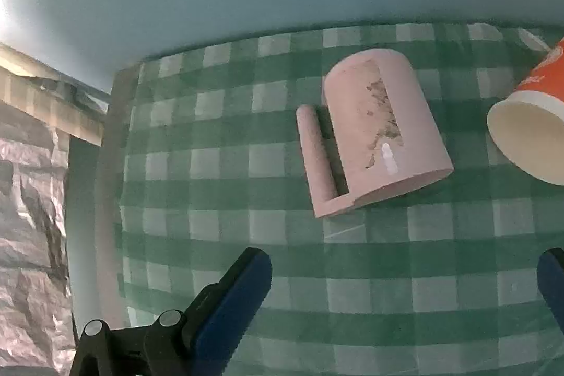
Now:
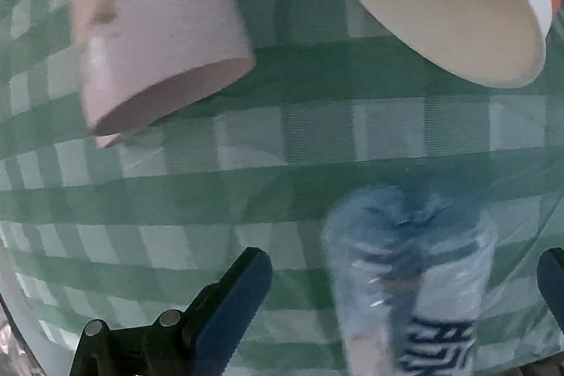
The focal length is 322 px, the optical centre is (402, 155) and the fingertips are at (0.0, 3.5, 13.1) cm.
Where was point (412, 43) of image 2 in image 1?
[523, 167]
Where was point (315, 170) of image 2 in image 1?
[471, 242]
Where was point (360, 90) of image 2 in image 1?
[496, 194]
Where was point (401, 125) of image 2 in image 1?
[519, 214]
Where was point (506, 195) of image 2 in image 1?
out of view
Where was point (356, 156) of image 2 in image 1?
[495, 234]
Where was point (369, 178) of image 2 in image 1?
[505, 247]
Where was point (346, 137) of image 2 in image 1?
[489, 222]
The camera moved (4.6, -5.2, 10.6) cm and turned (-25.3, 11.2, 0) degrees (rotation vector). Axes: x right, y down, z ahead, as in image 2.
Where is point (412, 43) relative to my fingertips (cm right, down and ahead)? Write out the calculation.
Same point in image 1: (523, 167)
Lens distortion: too large to triangulate
Depth ≈ 14.1 cm
Right of the camera ≈ 0.5 cm
Down from the camera ≈ -5.1 cm
From the fingertips = (right, down, depth) - fingertips = (0.5, -5.1, 14.1) - (0.0, 3.5, 13.1) = (0.5, -8.6, 1.0) cm
Between the fingers? no
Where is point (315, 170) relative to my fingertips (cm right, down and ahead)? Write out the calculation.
Same point in image 1: (471, 242)
Lens distortion: too large to triangulate
Depth ≈ 15.2 cm
Right of the camera = (x - centre x) · depth / focal length = (315 - 402) · 15.2 / 322 = -4.1 cm
Down from the camera = (y - centre y) · depth / focal length = (170 - 155) · 15.2 / 322 = 0.7 cm
From the fingertips = (right, down, depth) - fingertips = (-4.1, 0.7, 15.2) - (0.0, 3.5, 13.1) = (-4.1, -2.8, 2.1) cm
Between the fingers? no
